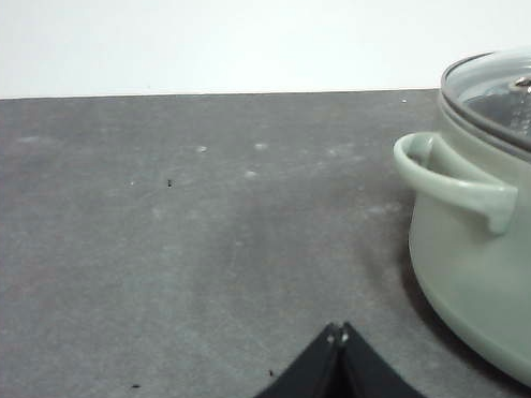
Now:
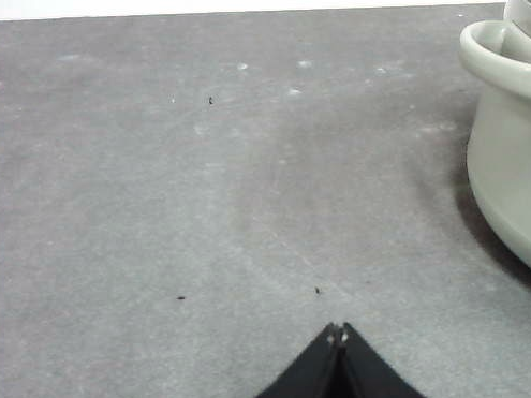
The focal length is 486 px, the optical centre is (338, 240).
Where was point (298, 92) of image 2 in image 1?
[255, 174]
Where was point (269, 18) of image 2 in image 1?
[227, 101]
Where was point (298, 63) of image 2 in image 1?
[255, 146]
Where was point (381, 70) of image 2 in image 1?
[332, 152]
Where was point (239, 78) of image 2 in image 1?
[197, 160]
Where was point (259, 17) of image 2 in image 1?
[217, 100]
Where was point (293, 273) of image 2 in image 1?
[248, 356]
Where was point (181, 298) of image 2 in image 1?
[136, 386]
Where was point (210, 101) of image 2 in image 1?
[169, 183]
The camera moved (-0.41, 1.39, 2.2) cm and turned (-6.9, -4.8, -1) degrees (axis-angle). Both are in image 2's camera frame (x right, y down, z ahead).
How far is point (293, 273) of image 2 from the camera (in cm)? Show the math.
In image 1: (248, 356)
Lens distortion: small
Corrected for the turn = (248, 356) rotated by (6.9, 4.8, 1) degrees = (290, 293)
Shift in y = 293 − 273 = 20 px
Pixels from centre = 293 − 240 = 53 px
Depth = (focal length × move down − pixels from centre × move ahead) / shift = (486 × 1.39 − 53 × 2.2) / 20 = (675.54 − 116.6) / 20 = 558.94 / 20 = 27.9 cm
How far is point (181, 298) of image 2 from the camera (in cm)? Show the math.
In image 1: (136, 386)
Lens distortion: small
Corrected for the turn = (136, 386) rotated by (6.9, 4.8, 1) degrees = (185, 318)
Shift in y = 318 − 298 = 20 px
Pixels from centre = 318 − 240 = 78 px
Depth = (focal length × move down − pixels from centre × move ahead) / shift = (486 × 1.39 − 78 × 2.2) / 20 = (675.54 − 171.6) / 20 = 503.94 / 20 = 25.2 cm
